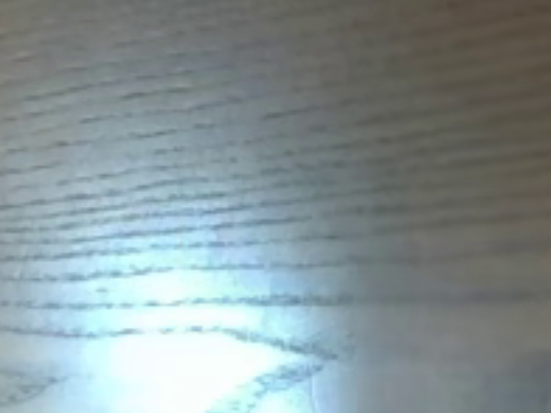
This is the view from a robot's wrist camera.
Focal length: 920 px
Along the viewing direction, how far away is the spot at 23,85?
About 0.258 meters.
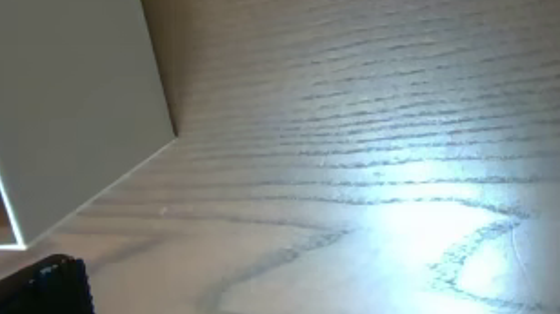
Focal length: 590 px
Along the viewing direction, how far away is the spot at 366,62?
About 0.261 meters.
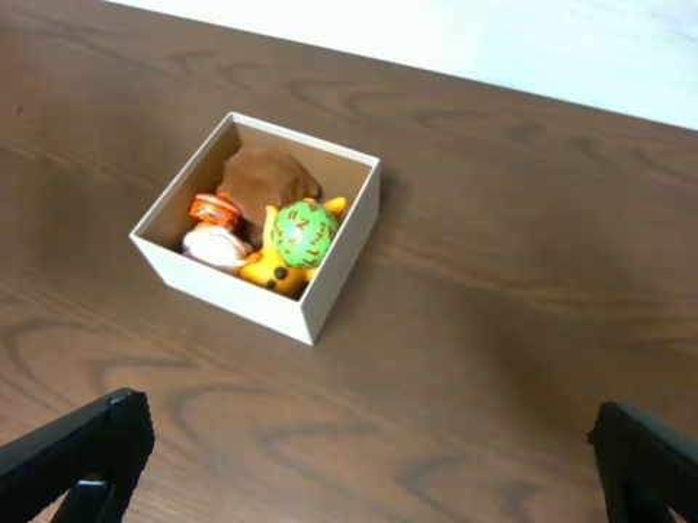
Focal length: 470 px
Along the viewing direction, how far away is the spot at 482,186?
About 0.599 meters.
